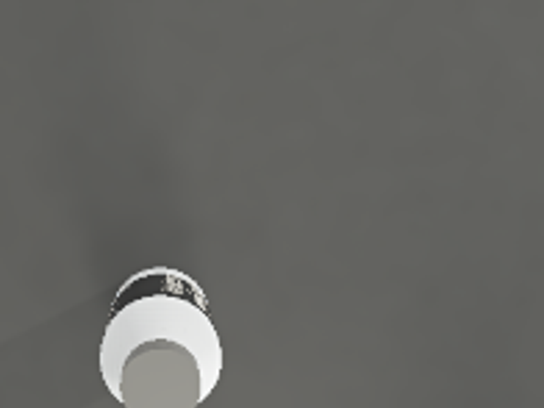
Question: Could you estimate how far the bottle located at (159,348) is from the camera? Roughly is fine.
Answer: That's 24 cm.

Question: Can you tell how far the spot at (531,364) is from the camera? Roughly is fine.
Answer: Looks like 38 cm.

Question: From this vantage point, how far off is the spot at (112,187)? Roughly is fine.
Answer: Looks like 33 cm.

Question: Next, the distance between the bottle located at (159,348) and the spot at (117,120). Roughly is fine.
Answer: Around 14 cm.

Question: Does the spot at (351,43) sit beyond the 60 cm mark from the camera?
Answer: nope

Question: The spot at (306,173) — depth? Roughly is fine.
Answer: Depth: 35 cm.

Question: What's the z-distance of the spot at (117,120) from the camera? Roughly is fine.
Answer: 33 cm, roughly.

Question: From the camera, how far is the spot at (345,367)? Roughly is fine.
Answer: Somewhere near 36 cm.

